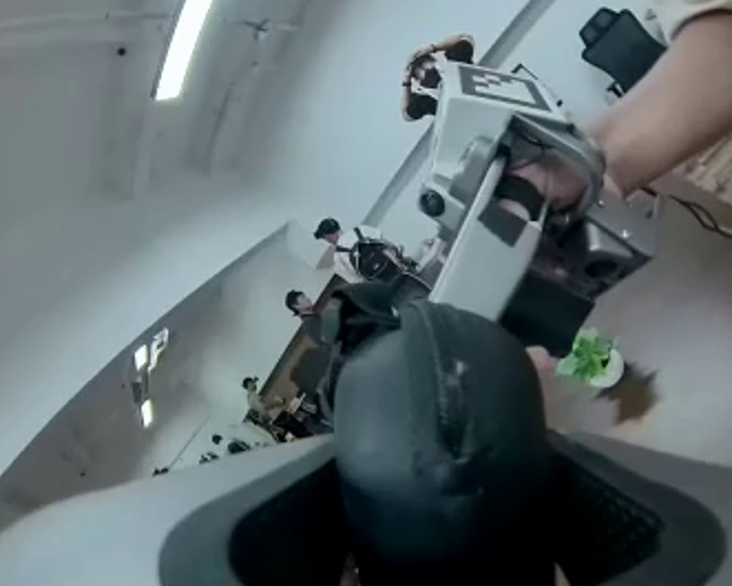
Relative to the camera, the spot at (598, 9) sits at a depth of 1.72m.
Relative to the camera, the case at pixel (445, 529) sits at a depth of 0.07m.
Relative to the camera, the spot at (164, 343) sits at a depth of 4.34m.
